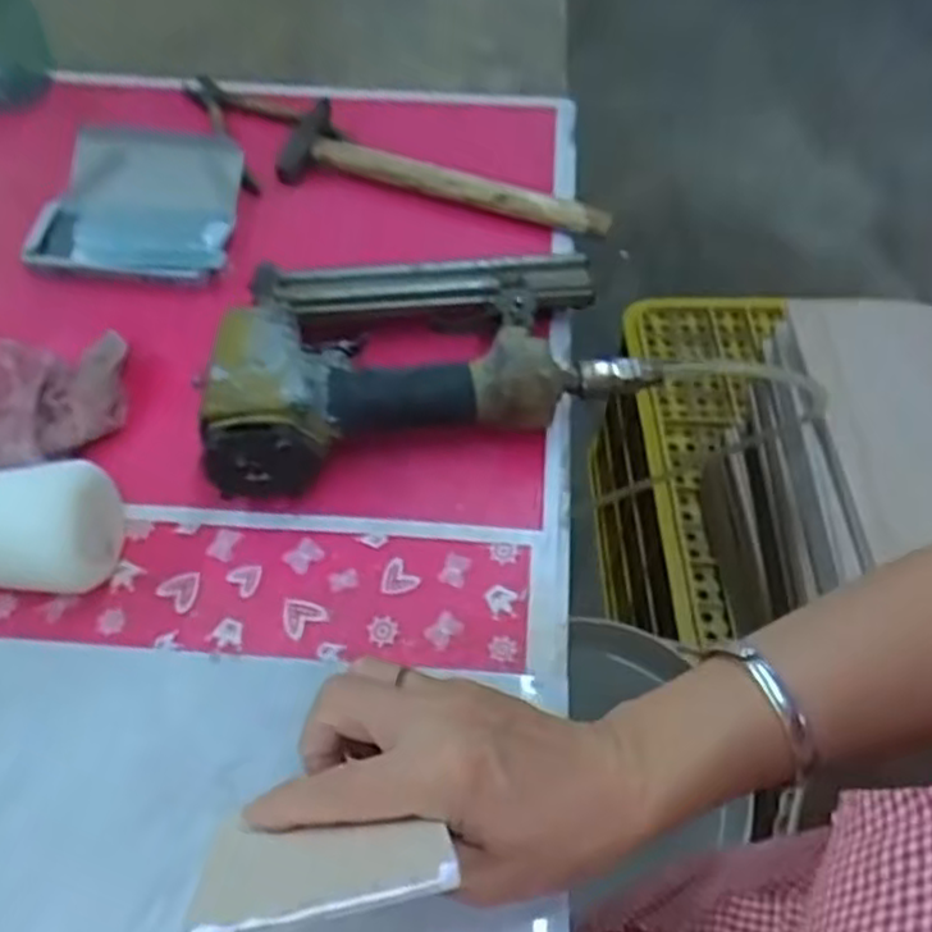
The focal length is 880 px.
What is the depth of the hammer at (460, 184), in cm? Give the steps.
Edge pixels: (278, 160), (612, 220)
Physical size across the line of sight ≈ 25.2 cm
Apparent size = √((612 − 278)² + (220 − 160)²) = 339 px
Depth = focal length × physical size ÷ apparent size = 880 × 25.2 ÷ 339 = 65.4 cm
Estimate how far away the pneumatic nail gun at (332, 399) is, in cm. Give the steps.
Edge pixels: (211, 482), (652, 365)
Physical size across the line of sight ≈ 27.0 cm
Apparent size = √((652 − 211)² + (482 − 365)²) = 456 px
Depth = focal length × physical size ÷ apparent size = 880 × 27.0 ÷ 456 = 52.1 cm
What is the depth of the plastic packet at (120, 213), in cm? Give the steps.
Edge pixels: (38, 215), (237, 215)
Physical size across the line of sight ≈ 14.0 cm
Apparent size = 237 − 38 = 199 px
Depth = focal length × physical size ÷ apparent size = 880 × 14.0 ÷ 199 = 61.9 cm
